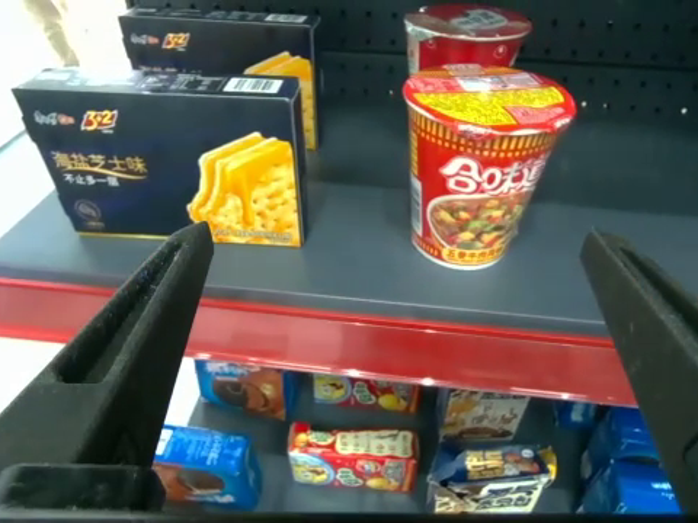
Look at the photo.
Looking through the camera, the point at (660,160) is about 15.8 in away.
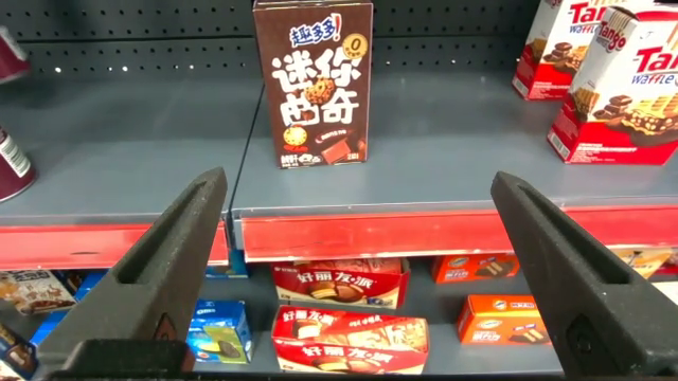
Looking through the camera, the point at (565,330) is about 3.3 in away.
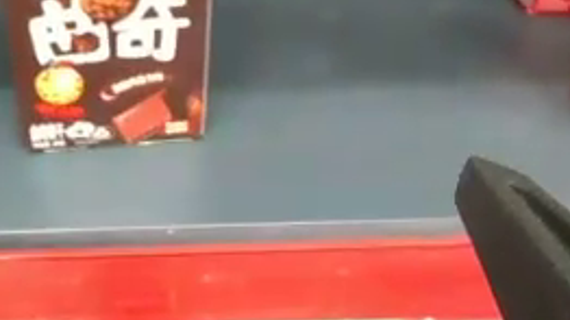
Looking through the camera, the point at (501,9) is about 19.2 in away.
